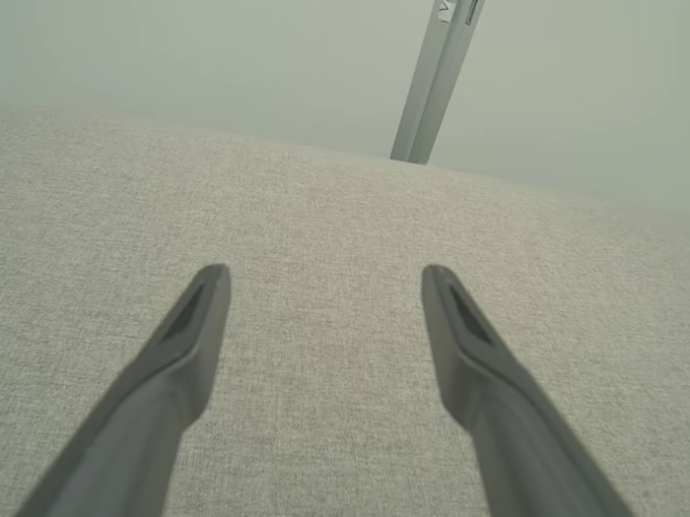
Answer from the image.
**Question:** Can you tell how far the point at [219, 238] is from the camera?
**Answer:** 11.5 inches

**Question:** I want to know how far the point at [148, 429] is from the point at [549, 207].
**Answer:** 17.7 inches

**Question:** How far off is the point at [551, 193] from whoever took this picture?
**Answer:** 19.6 inches

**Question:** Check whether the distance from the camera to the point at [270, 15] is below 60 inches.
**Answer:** yes

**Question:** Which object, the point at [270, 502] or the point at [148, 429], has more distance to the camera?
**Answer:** the point at [270, 502]

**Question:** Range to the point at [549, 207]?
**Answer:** 17.8 inches

